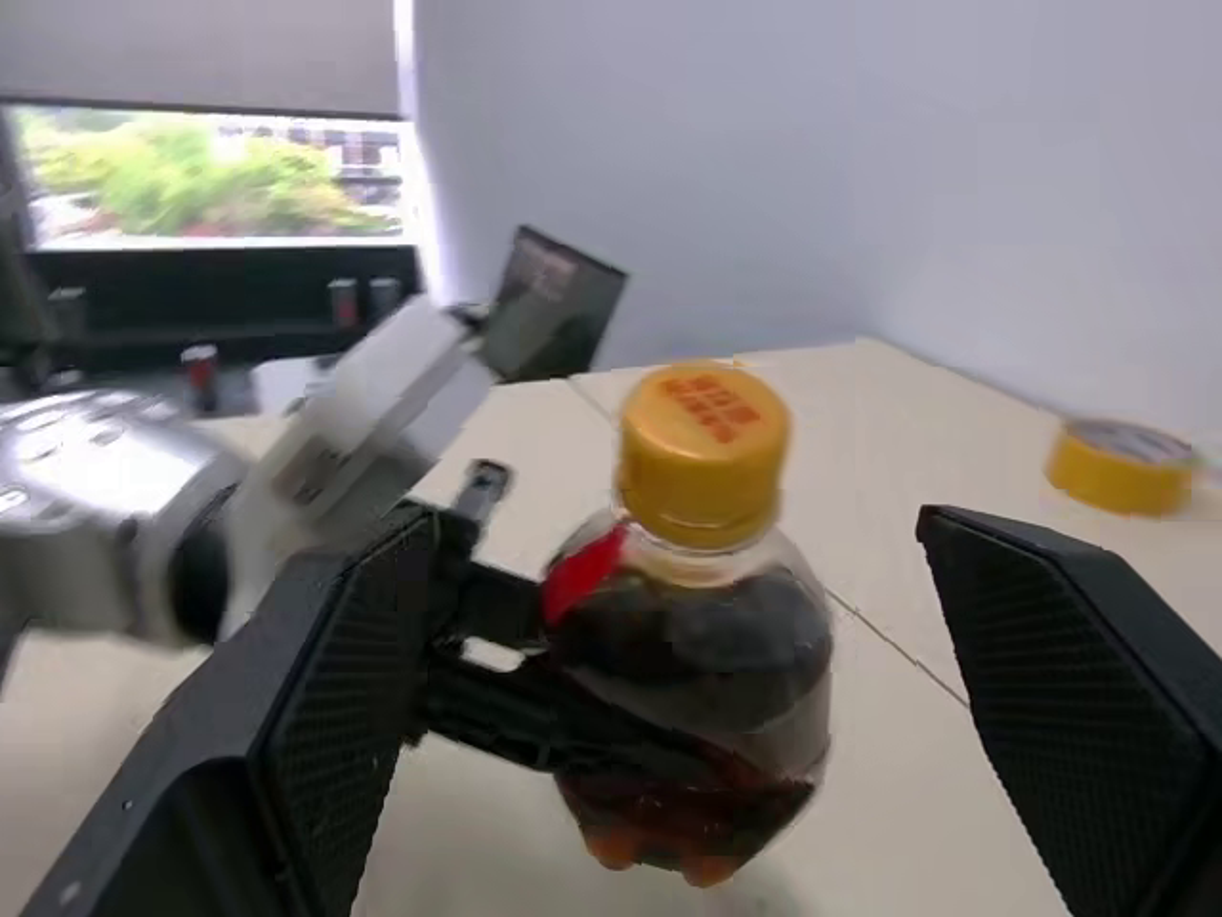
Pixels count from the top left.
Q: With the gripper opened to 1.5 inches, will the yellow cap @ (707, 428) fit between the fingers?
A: Yes
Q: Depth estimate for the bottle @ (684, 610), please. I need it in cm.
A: 13.0
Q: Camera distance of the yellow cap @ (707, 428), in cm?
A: 11.2
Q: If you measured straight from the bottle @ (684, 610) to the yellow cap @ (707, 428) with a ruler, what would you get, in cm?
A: 3.5
